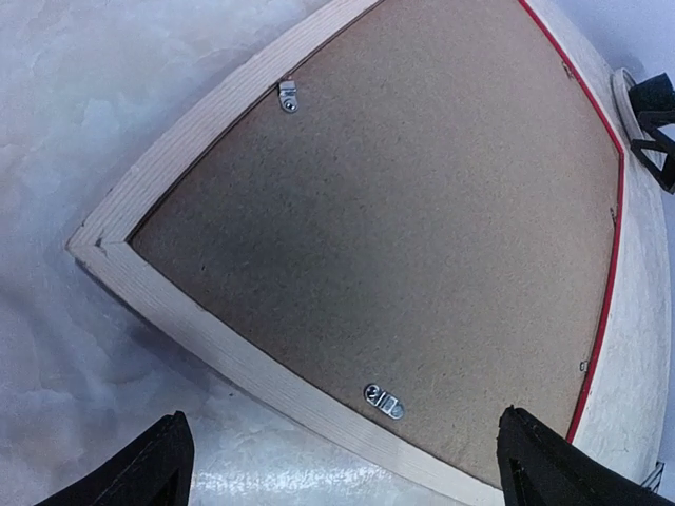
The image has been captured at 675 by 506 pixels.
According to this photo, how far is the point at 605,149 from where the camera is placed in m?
0.340

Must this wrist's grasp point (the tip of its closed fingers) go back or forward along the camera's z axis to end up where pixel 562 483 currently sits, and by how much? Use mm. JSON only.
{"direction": "back", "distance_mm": 36}

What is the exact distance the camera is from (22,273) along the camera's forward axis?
0.105 m

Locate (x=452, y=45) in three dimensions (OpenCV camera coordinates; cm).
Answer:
(8.0, -14.5, 22.3)

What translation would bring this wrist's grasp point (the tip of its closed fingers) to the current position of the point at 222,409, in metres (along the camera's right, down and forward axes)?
(-0.048, 0.011, 0.041)

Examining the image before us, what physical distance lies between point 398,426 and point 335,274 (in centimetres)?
7.8

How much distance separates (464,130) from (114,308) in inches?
8.24

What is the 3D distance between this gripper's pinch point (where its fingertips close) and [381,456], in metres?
0.069

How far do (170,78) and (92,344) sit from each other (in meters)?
0.116

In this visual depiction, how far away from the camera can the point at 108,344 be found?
0.118 meters

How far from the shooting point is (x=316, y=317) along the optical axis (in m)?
0.151

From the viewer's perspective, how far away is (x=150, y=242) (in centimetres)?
12.3

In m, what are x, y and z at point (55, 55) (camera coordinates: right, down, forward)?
(-0.127, -0.089, 0.116)

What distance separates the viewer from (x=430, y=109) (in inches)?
7.95

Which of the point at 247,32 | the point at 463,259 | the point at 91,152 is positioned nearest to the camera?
the point at 91,152

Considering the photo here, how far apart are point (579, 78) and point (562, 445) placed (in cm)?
42.1

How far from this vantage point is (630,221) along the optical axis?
1.234 feet

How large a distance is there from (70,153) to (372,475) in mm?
199

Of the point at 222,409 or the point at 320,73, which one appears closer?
the point at 222,409

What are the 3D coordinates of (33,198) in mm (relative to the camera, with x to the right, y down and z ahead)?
(-119, -21, 110)

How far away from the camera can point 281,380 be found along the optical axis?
13.3cm

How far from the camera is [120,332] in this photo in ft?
0.398

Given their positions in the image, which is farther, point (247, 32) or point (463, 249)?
point (463, 249)

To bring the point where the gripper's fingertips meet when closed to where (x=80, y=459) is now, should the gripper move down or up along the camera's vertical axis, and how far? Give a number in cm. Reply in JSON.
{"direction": "down", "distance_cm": 2.8}

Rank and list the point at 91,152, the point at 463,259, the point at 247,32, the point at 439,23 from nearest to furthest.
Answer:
the point at 91,152 < the point at 247,32 < the point at 463,259 < the point at 439,23

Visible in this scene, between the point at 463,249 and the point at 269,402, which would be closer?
the point at 269,402

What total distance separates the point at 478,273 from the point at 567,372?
131 mm
